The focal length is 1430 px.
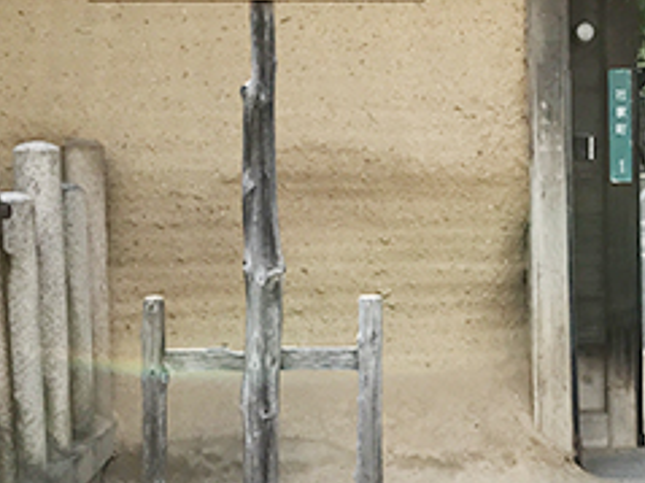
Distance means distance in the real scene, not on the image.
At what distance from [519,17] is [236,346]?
2.56 m

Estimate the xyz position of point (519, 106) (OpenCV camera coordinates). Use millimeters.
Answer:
(1171, -801, 8450)

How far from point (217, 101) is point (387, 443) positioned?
2.25 m

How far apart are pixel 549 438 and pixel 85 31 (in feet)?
11.9

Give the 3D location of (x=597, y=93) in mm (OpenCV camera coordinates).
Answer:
(1724, -930, 8875)

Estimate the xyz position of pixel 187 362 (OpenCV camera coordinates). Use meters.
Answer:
(-0.49, 0.45, 5.35)

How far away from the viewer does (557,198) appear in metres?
8.40

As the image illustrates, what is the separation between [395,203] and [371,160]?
294 mm

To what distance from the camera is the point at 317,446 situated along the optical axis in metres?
8.46

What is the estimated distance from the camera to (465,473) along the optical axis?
8.35 meters

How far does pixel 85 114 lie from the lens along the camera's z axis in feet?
28.0

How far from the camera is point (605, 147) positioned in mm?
8952

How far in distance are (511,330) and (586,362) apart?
77cm

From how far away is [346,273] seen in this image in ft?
28.1

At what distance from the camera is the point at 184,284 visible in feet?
28.1

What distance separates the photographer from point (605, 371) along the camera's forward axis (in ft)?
29.6

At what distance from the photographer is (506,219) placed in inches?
335

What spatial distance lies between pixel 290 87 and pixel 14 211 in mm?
2329
